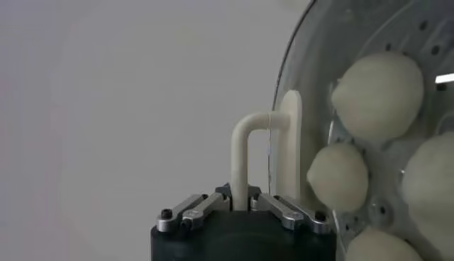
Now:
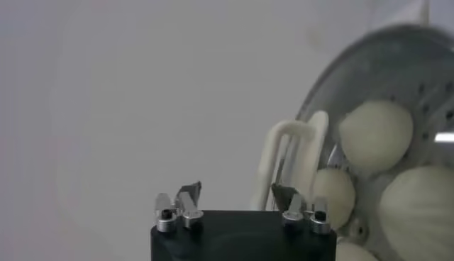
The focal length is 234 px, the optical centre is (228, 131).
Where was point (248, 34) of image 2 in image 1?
[209, 12]
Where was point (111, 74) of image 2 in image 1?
[75, 99]
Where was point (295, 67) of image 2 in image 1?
[270, 34]
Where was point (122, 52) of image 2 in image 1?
[79, 72]
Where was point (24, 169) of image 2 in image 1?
[18, 224]
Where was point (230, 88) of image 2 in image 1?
[206, 77]
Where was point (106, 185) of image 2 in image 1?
[108, 215]
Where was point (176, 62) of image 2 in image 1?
[140, 67]
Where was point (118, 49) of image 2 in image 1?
[74, 70]
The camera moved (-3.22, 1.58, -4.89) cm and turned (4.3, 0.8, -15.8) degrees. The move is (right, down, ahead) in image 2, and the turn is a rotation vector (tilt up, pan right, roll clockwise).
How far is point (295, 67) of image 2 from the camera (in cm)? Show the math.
In image 1: (270, 34)
Lens distortion: small
Without the rotation = (270, 34) rotated by (-4.3, -0.8, 15.8) degrees = (287, 68)
Parallax in x = 287 - 295 = -8 px, too small to triangulate
Depth ~ 58.2 cm
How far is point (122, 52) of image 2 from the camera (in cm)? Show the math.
In image 1: (79, 72)
Lens distortion: small
Without the rotation = (79, 72) rotated by (-4.3, -0.8, 15.8) degrees = (97, 52)
Parallax in x = 97 - 122 = -25 px
Pixels from centre = 97 - 228 = -131 px
Depth = (focal length * move right - pixels from centre * move ahead) / parallax = (234 * (-3.22) - (-131) * (-4.89)) / (-25) = (-753.48 - 640.59) / (-25) = -1394.07 / (-25) = 55.8 cm
